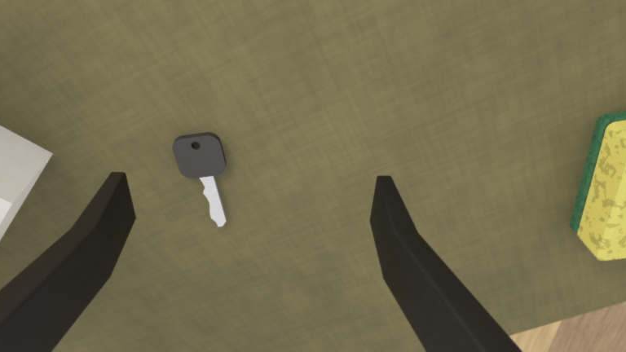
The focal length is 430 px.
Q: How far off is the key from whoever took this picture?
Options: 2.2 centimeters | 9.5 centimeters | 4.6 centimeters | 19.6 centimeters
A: 19.6 centimeters
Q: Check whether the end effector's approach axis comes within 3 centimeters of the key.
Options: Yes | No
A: No
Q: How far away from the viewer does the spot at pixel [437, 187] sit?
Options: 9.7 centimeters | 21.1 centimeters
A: 21.1 centimeters
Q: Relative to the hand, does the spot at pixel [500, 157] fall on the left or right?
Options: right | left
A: right
